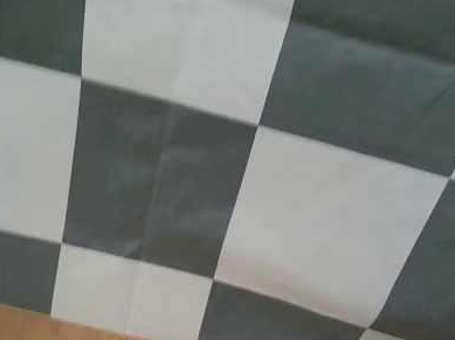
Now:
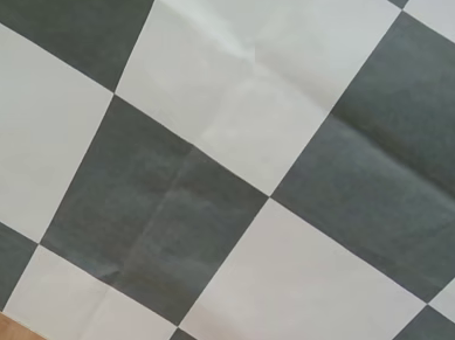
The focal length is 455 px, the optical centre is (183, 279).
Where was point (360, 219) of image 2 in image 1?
[354, 115]
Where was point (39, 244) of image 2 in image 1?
[62, 243]
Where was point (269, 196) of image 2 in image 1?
[258, 125]
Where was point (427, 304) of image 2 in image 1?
[450, 178]
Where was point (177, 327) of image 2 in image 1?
[213, 280]
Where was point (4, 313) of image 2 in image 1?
[52, 316]
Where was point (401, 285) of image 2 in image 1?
[417, 168]
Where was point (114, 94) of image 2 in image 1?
[81, 78]
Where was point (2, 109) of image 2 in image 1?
out of view
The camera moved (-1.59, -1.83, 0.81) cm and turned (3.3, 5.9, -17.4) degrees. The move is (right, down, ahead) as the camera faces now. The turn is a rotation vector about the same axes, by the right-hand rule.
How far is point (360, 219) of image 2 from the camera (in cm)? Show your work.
In image 1: (354, 115)
Lens distortion: small
With the camera's turn undone = (354, 115) rotated by (-3.3, -5.9, 17.4) degrees = (336, 197)
Parallax in x = 336 − 360 = -24 px
Pixels from centre = 336 − 183 = 153 px
Depth = (focal length × move right − pixels from centre × move ahead) / parallax = (455 × (-1.59) − 153 × 0.81) / (-24) = (-723.45 − 123.93) / (-24) = -847.38 / (-24) = 35.3 cm
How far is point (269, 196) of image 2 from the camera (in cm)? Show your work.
In image 1: (258, 125)
Lens distortion: small
With the camera's turn undone = (258, 125) rotated by (-3.3, -5.9, 17.4) degrees = (248, 177)
Parallax in x = 248 − 269 = -21 px
Pixels from centre = 248 − 183 = 65 px
Depth = (focal length × move right − pixels from centre × move ahead) / parallax = (455 × (-1.59) − 65 × 0.81) / (-21) = (-723.45 − 52.65) / (-21) = -776.1 / (-21) = 37.0 cm
